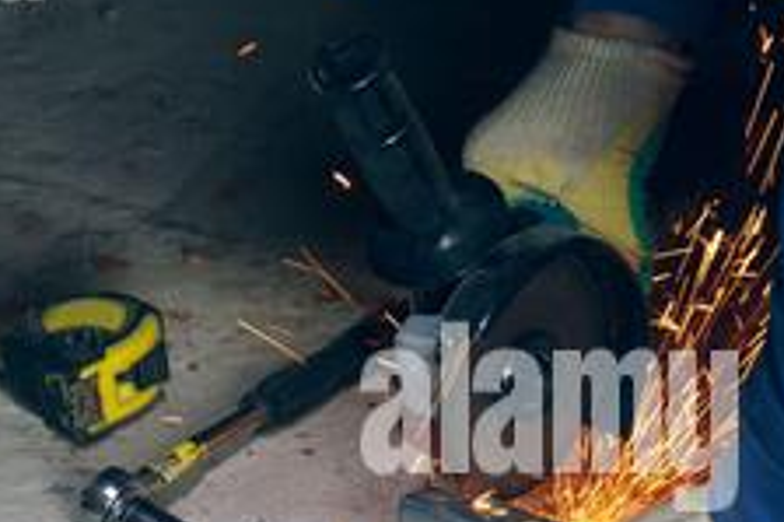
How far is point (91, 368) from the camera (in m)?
3.316
